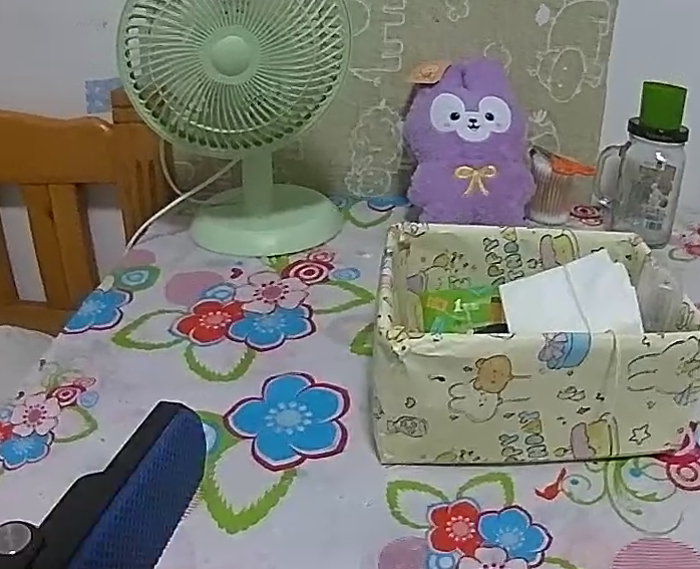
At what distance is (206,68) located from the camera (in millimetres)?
505

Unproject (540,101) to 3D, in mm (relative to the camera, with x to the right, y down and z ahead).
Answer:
(236, -230, 727)

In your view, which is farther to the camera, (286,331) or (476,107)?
(476,107)

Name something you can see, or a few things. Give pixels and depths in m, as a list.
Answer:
- patterned box [532,383]: 0.328 m
- purple plush toy [470,145]: 0.644 m

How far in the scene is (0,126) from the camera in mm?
744

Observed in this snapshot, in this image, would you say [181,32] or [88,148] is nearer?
[181,32]

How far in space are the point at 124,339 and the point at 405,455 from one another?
0.264 metres

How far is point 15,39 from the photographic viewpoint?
28.18 inches

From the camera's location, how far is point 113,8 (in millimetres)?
696

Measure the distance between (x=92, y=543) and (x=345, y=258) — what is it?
557mm

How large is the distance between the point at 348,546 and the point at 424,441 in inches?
3.03

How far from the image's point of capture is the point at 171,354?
477 mm

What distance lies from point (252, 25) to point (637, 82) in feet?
1.650

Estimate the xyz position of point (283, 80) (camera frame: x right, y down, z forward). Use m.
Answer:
(-0.063, -0.179, 0.528)

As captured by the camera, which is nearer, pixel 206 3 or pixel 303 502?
pixel 303 502

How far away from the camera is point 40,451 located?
37.2cm

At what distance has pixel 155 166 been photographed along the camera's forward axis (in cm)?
75.0

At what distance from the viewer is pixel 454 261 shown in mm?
459
